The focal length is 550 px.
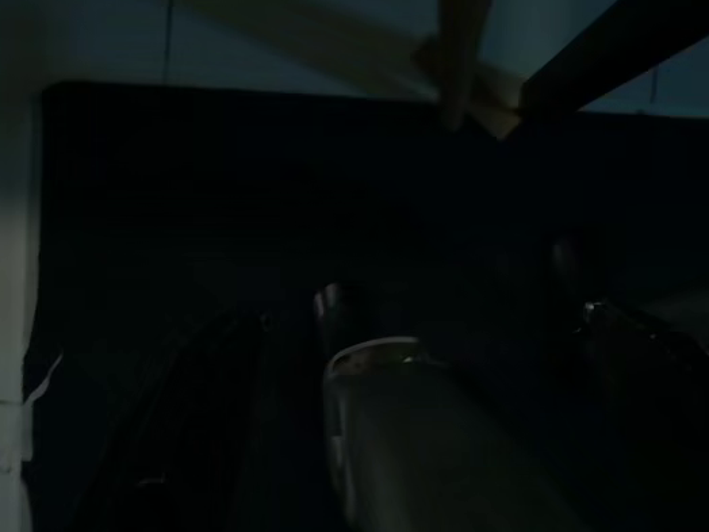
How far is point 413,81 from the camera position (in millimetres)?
616

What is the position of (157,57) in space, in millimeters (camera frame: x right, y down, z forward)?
(-224, -237, 614)

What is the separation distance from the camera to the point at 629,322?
9.4 centimetres

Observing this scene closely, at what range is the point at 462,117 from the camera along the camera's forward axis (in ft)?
1.95

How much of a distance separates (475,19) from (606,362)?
35.3 centimetres

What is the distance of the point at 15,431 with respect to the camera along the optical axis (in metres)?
0.63

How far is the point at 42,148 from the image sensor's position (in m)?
0.61

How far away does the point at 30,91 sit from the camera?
2.011 ft

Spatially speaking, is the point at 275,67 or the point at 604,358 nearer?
the point at 604,358

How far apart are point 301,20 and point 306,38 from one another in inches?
0.84

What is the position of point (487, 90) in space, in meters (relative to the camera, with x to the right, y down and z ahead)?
(0.155, -0.203, 0.616)

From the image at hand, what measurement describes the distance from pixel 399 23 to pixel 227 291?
366 millimetres

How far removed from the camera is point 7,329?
623 mm

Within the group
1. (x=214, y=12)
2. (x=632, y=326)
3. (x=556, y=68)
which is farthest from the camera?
(x=214, y=12)

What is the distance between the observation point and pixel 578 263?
2.073 ft

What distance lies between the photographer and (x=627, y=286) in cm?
63.5

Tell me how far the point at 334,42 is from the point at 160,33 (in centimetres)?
19.9

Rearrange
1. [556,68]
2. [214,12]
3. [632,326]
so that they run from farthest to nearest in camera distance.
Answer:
[214,12], [556,68], [632,326]

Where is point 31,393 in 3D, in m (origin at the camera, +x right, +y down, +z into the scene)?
(-0.367, 0.145, 0.631)

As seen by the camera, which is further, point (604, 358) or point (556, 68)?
point (556, 68)

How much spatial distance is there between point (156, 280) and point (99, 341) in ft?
0.31

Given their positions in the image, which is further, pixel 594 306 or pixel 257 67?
pixel 257 67

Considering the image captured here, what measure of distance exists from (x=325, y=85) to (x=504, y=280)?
1.005ft
